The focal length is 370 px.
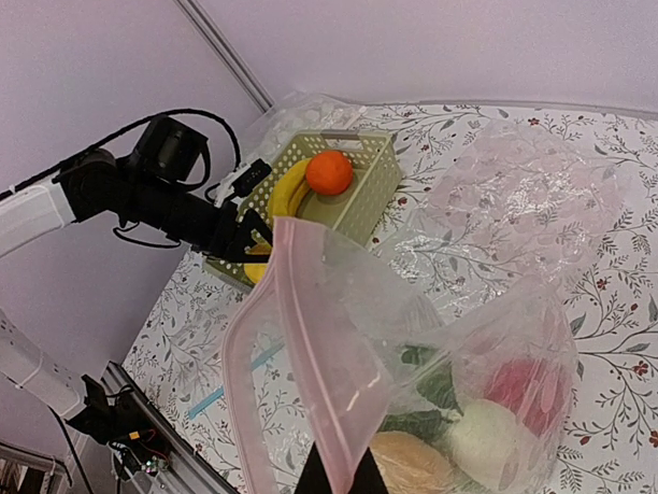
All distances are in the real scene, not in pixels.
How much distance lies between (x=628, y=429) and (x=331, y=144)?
1.894ft

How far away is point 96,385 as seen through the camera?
18.79 inches

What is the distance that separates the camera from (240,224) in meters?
0.413

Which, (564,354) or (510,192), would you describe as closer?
(564,354)

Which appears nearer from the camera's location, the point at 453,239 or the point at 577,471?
the point at 577,471

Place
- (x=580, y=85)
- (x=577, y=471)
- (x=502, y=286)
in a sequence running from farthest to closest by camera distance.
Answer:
(x=580, y=85)
(x=502, y=286)
(x=577, y=471)

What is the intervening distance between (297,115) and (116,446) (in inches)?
29.97

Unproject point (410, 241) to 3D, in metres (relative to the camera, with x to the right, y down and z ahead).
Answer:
(0.111, -0.007, 0.492)

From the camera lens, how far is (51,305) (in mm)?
578

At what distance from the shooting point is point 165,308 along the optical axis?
68.6cm

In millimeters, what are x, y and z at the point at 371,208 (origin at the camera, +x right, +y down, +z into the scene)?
(60, -54, 513)

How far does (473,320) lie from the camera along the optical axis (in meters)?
0.379

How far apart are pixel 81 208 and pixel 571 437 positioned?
547 mm

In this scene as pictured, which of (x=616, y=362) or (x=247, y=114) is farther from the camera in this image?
(x=247, y=114)

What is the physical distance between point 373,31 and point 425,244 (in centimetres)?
39.6

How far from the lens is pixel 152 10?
0.617 metres

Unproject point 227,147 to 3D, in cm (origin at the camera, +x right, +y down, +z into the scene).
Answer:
(-24.7, -24.0, 84.7)

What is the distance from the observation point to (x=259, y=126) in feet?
2.632

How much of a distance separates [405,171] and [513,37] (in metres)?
0.283

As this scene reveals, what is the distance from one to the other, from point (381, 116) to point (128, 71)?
0.531 m

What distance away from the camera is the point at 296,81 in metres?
0.783

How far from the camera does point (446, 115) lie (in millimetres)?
594

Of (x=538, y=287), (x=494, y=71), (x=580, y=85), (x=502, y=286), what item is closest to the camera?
(x=538, y=287)
